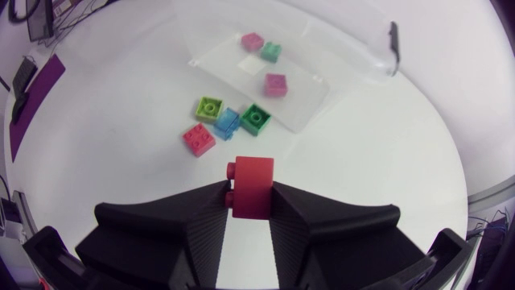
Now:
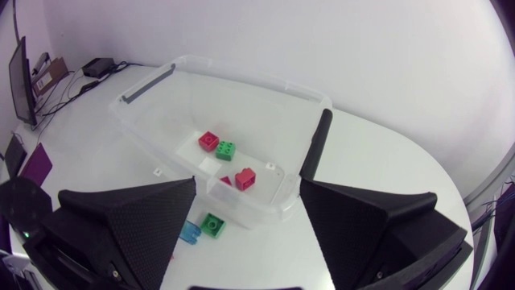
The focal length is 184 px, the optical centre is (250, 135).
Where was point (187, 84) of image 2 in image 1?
out of view
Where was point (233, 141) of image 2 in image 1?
[280, 45]
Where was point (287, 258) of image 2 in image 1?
[326, 174]
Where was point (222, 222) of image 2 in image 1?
[267, 117]
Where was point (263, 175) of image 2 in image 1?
[308, 83]
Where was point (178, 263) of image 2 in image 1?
[203, 162]
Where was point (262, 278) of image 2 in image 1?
hidden
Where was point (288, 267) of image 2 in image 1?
[326, 183]
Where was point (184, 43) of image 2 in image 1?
out of view
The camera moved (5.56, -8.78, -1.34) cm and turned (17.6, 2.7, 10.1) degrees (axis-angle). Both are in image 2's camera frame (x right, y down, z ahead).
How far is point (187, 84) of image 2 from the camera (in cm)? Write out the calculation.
Match in image 1: out of view, so can't triangulate
Depth ~ 34.2 cm
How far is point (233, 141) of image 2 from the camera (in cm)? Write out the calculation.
Match in image 1: (280, 45)
Lens distortion: too large to triangulate
Depth ~ 37.7 cm
